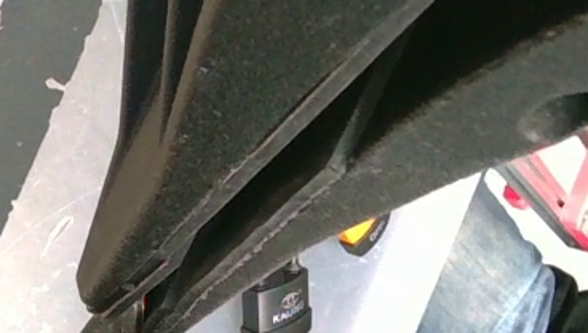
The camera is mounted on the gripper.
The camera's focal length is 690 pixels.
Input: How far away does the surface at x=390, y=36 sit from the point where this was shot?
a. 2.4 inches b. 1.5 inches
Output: a
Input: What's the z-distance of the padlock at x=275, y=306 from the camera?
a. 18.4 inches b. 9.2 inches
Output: a
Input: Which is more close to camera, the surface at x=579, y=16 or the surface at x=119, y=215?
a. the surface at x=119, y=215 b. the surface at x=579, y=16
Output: b
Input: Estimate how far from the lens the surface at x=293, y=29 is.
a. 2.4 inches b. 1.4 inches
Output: a
